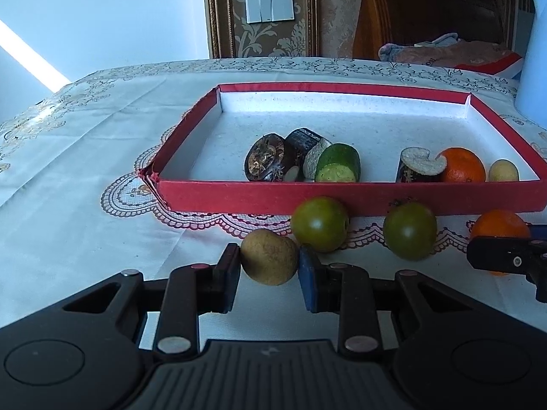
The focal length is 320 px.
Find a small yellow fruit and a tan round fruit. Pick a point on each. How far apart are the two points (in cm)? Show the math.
Small yellow fruit: at (502, 170), depth ≈ 21.0 cm
Tan round fruit: at (268, 255), depth ≈ 14.2 cm
Offset in the image plane ≈ 19.6 cm
Depth offset = 21.0 - 14.2 = 6.8 cm
Straight-line distance = √(offset in the image plane² + depth offset²) = √(19.6² + 6.8²) = 20.7 cm
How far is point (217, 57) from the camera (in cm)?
88.3
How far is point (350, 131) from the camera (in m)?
0.321
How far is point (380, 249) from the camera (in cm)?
18.5
